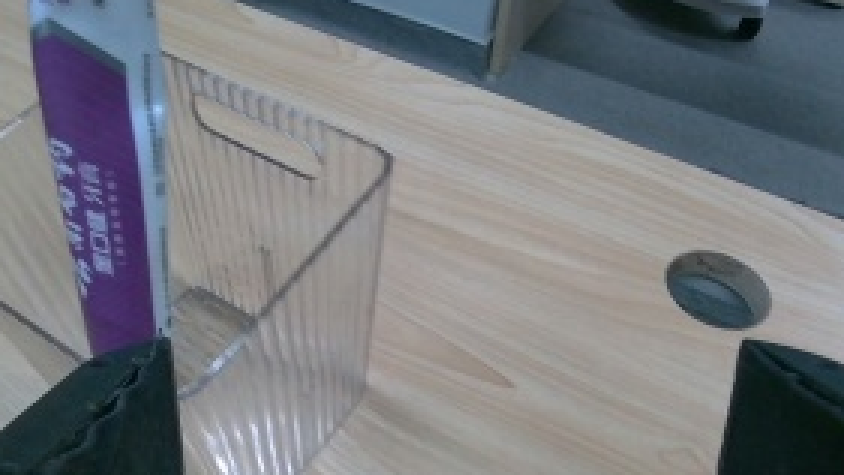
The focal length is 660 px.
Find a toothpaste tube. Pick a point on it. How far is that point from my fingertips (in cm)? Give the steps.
Where the fingertips would meet: pixel (447, 365), depth: about 11.2 cm
Toothpaste tube: pixel (94, 28), depth: about 18.8 cm
Ahead = object depth - fingertip depth = 18.8 - 11.2 = 7.6 cm
Right of the fingertips: about -9.6 cm
Down from the fingertips: about -9.3 cm
Distance = sqrt(ahead^2 + right^2 + down^2) = sqrt(7.6^2 + (-9.6)^2 + (-9.3)^2) = 15.4 cm
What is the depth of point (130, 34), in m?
0.194
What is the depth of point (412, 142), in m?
0.373
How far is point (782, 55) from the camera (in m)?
1.566
